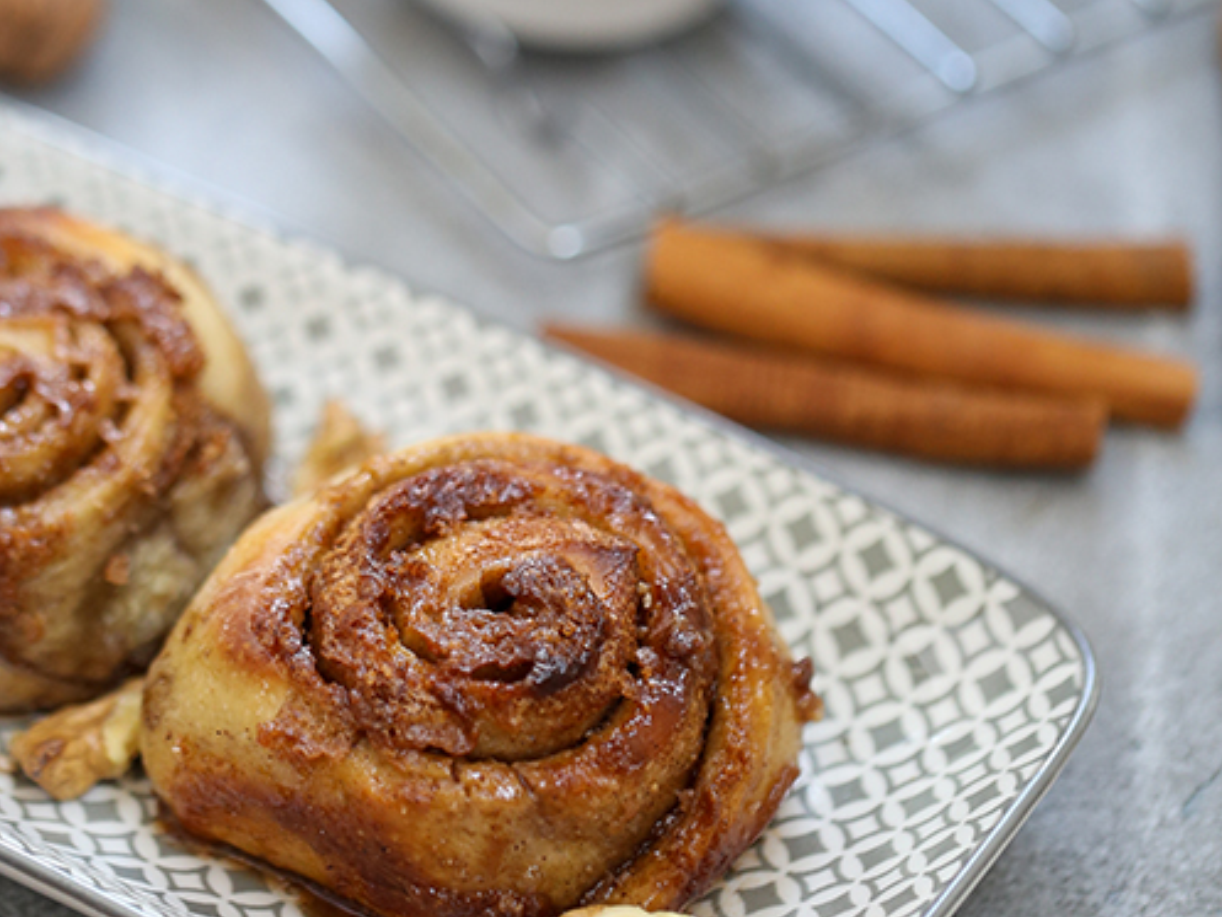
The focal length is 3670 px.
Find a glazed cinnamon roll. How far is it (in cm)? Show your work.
Pixel: (478, 694)
Endpoints: (148, 694), (807, 694)
Apparent size = 807 - 148 = 659 px
True size: about 9.1 cm
Distance from the camera = focal length * true size / apparent size = 3670 * 9.1 / 659 = 50.7 cm
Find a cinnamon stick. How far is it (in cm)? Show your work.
Pixel: (856, 399)
Endpoints: (542, 330), (1097, 448)
Apparent size = sqrt((1097 - 542)^2 + (448 - 330)^2) = 567 px
True size: about 9.4 cm
Distance from the camera = focal length * true size / apparent size = 3670 * 9.4 / 567 = 60.8 cm
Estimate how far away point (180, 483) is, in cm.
53.7
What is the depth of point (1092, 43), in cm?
67.8
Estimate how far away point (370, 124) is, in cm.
66.4
